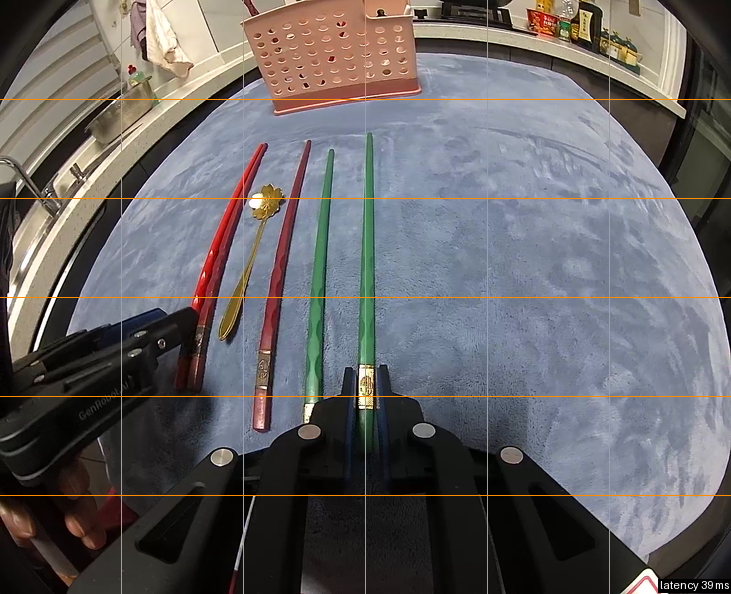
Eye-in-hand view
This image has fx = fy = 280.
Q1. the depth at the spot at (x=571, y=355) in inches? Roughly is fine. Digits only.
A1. 4

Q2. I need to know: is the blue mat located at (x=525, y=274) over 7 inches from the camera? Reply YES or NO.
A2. NO

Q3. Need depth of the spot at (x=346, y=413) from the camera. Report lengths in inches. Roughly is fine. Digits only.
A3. 3

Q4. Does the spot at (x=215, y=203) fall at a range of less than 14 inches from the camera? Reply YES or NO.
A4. YES

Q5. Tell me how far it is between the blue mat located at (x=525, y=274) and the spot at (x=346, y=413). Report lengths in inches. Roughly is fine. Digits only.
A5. 5

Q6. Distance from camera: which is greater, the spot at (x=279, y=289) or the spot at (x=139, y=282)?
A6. spot at (x=139, y=282)

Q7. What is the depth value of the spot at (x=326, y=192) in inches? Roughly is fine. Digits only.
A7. 7

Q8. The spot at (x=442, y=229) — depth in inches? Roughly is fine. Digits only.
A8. 6

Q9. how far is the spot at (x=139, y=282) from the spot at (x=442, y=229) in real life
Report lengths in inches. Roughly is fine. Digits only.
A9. 10

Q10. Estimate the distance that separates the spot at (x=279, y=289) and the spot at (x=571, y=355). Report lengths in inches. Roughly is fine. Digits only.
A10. 6

